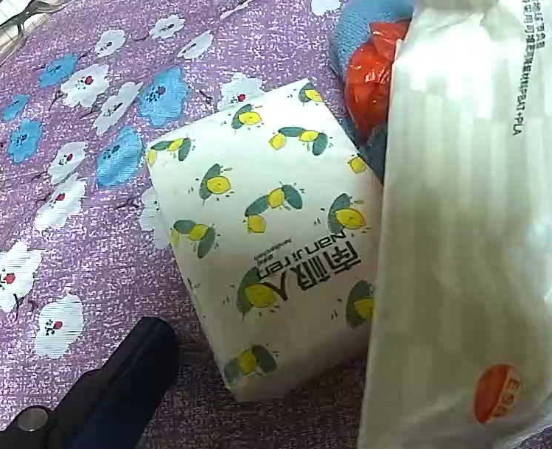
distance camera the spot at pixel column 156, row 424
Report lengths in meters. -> about 0.110 meters
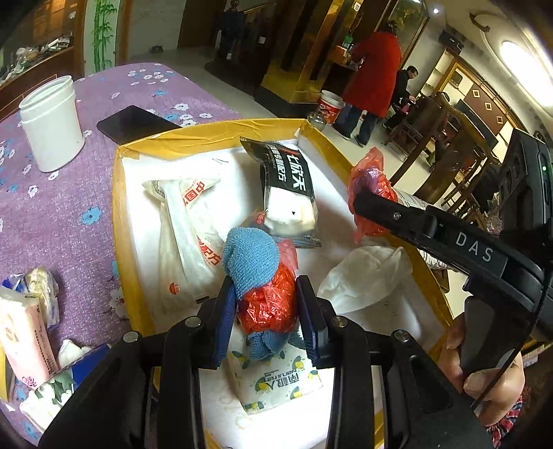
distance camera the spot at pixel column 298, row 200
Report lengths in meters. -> about 0.178 meters
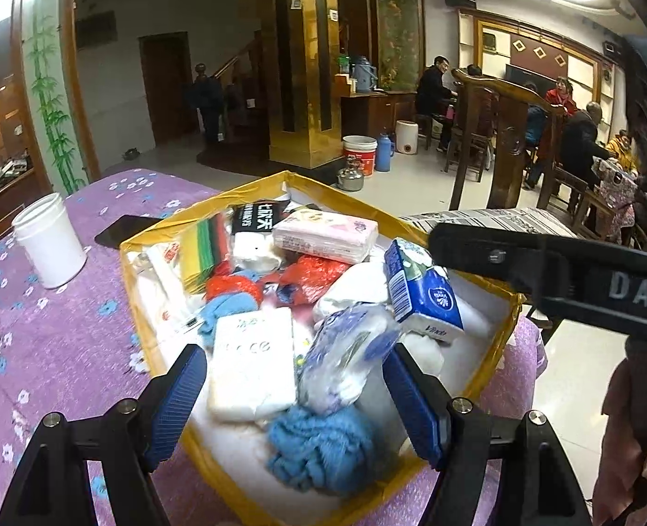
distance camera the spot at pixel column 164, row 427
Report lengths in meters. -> about 0.064 meters
